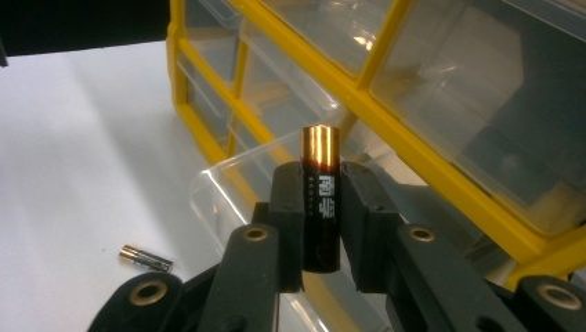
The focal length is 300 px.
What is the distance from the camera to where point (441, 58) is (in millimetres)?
143

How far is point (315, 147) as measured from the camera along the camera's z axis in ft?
0.308

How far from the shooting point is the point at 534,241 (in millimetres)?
130

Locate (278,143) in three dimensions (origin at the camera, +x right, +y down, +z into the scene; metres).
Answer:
(-0.008, -0.012, 0.163)

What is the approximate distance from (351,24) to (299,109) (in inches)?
3.08

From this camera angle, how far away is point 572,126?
0.377ft

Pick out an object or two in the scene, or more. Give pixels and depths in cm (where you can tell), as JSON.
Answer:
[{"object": "open clear drawer", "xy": [228, 180]}, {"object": "battery", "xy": [319, 201], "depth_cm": 9.1}]

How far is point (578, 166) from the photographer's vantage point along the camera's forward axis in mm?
117

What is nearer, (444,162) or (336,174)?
(336,174)

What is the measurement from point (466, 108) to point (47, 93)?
485mm

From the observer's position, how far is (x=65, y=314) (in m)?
0.248

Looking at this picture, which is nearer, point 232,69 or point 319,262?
point 319,262

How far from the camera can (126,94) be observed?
429 millimetres

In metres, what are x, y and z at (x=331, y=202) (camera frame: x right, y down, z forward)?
(0.012, 0.011, 0.091)

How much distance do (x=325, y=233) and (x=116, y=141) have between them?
368mm

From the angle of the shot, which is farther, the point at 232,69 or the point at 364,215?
the point at 232,69

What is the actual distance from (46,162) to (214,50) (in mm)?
228

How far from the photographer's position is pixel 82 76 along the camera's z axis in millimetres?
431
